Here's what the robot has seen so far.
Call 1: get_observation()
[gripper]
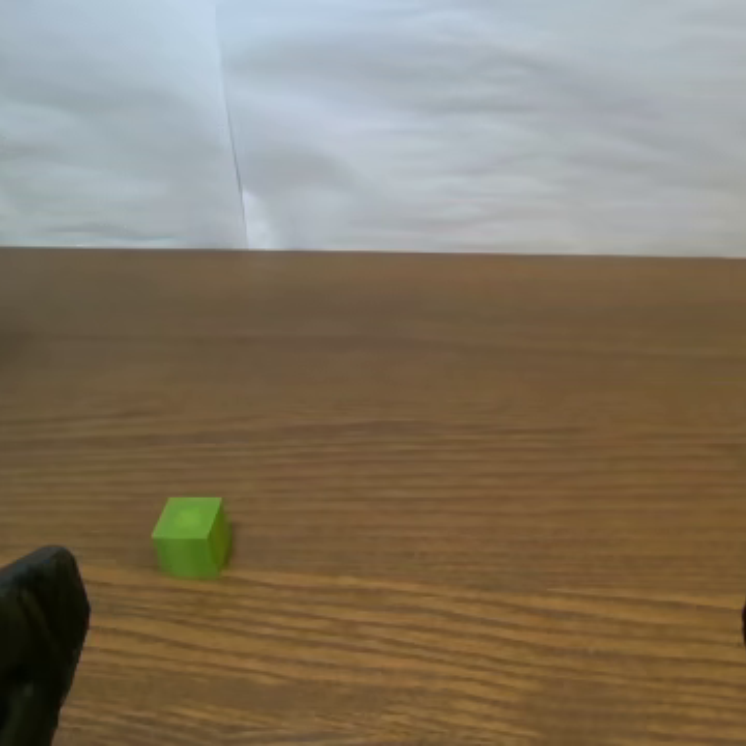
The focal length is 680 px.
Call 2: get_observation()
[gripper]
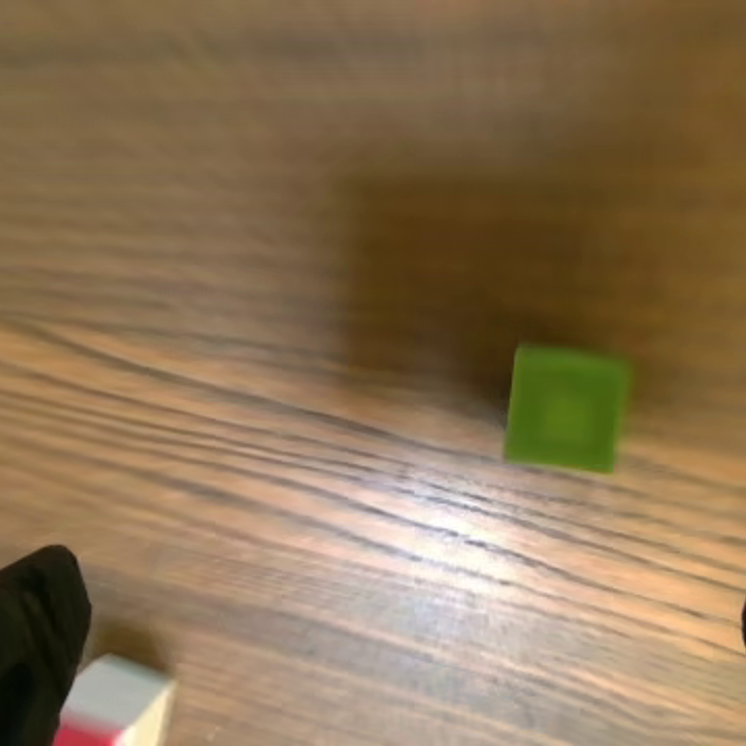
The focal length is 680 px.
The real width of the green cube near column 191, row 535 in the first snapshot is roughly 4 centimetres.
